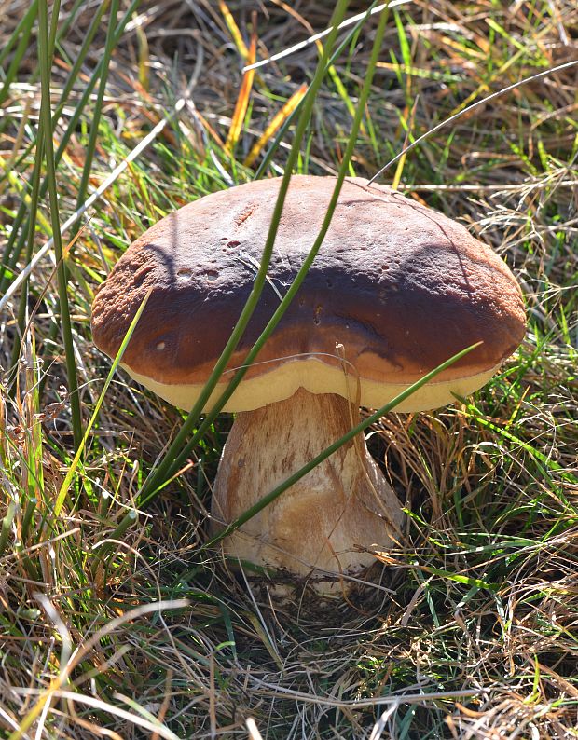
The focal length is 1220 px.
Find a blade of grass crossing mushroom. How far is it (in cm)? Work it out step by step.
Position in the image: (335, 448)
Opposite edges: (203, 549), (480, 342)
Size in the image = √((480 − 203)² + (549 − 342)²) = 346 px
Real size ≈ 11.4 cm
Depth = focal length × real size / size in the image = 1220 × 11.4 / 346 = 40.2 cm
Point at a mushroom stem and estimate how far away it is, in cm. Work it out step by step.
Position in the image: (315, 500)
Opposite edges: (252, 411), (358, 573)
Size in the image = √((358 − 252)² + (573 − 411)²) = 194 px
Real size ≈ 7.1 cm
Depth = focal length × real size / size in the image = 1220 × 7.1 / 194 = 44.6 cm
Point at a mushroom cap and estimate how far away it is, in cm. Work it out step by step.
Position in the image: (338, 309)
Opposite edges: (96, 298), (521, 302)
Size in the image = √((521 − 96)² + (302 − 298)²) = 425 px
Real size ≈ 13.9 cm
Depth = focal length × real size / size in the image = 1220 × 13.9 / 425 = 39.9 cm
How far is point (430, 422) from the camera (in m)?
0.49
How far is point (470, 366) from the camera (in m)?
0.39
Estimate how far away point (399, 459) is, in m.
0.50
